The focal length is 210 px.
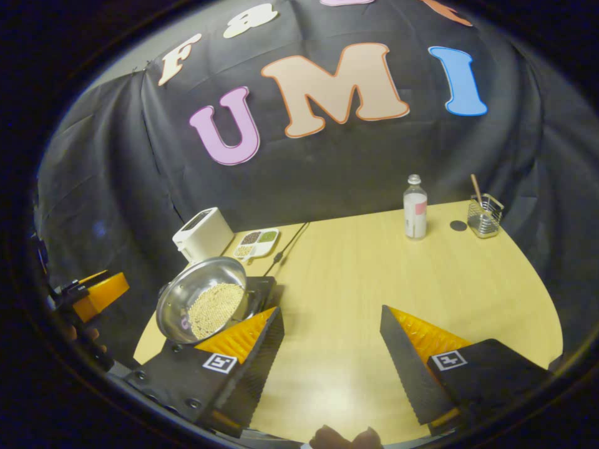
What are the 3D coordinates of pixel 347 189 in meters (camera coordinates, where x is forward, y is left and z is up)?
(0.626, -0.151, 0.130)

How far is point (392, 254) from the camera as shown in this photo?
1.543ft

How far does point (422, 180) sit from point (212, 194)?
75.9 cm

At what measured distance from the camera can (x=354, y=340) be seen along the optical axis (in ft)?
1.009

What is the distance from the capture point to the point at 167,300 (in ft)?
1.293

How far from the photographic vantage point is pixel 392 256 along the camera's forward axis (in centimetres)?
46.3

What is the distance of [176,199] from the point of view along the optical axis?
78.5 cm

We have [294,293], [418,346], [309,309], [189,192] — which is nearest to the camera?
[418,346]

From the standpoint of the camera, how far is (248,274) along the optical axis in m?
0.589

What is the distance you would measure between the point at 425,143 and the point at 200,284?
0.781 metres

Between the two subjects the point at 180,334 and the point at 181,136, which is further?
the point at 181,136

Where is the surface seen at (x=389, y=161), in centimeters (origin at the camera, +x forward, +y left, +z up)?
(53.1, -26.3, 22.0)

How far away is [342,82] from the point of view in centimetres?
41.1

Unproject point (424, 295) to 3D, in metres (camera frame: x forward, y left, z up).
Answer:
(0.330, -0.252, -0.167)

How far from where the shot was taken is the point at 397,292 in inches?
14.41

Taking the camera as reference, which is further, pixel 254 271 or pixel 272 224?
pixel 272 224

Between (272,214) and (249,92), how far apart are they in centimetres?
50.0

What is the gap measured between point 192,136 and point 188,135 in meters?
0.023

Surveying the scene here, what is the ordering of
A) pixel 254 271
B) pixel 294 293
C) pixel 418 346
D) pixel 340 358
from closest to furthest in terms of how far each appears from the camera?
pixel 418 346, pixel 340 358, pixel 294 293, pixel 254 271

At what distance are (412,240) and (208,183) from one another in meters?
0.738

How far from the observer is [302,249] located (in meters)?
0.618

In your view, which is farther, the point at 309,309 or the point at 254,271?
the point at 254,271

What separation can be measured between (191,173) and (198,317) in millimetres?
586
